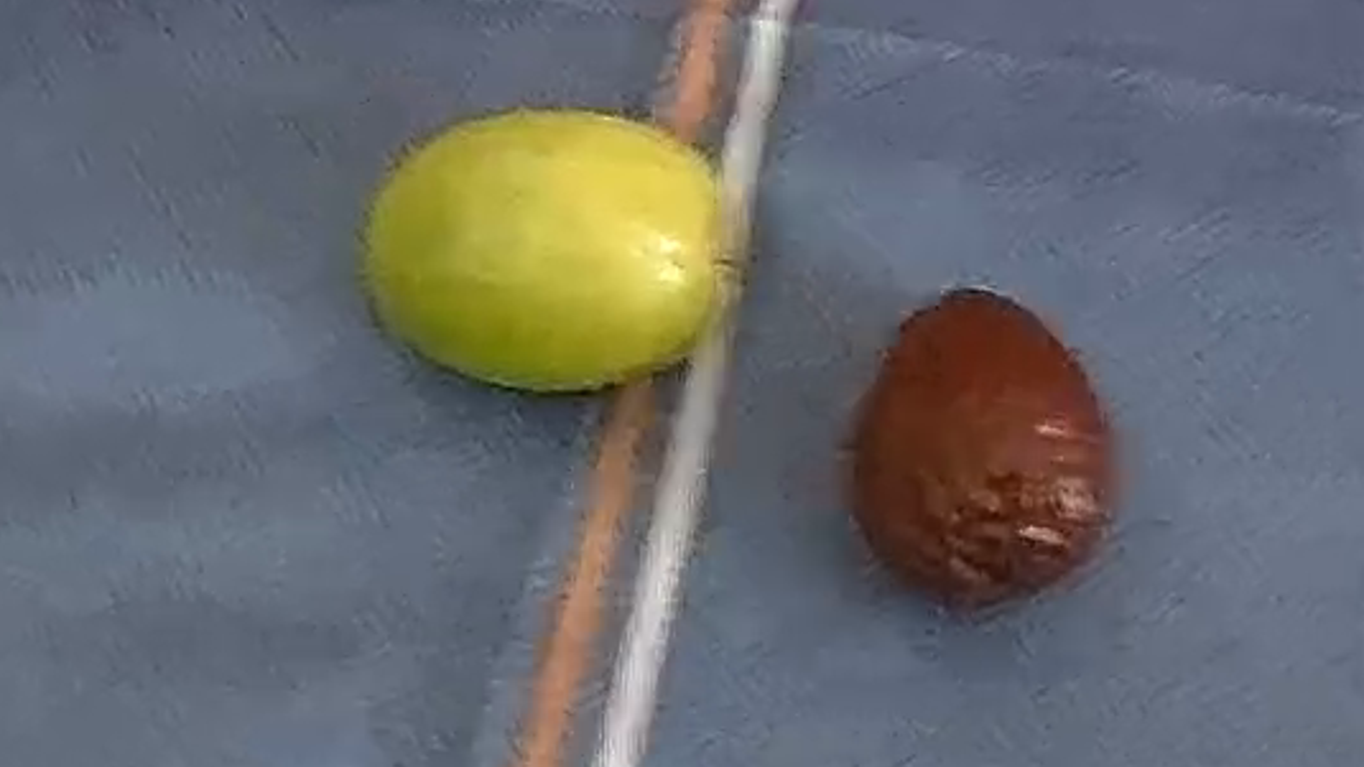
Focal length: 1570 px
[request] How wide does the dark wrinkled fruit at [985, 465] measure? No need to be exact.
[reply] About 0.03 metres
[request] What would you say the width of the green fruit at [534, 245] is? No need to be exact.
[reply] About 0.05 metres
[request] Based on this photo, what's the distance between the dark wrinkled fruit at [985, 465] and the green fruit at [534, 245]? No need to be exact.
[reply] About 0.06 metres
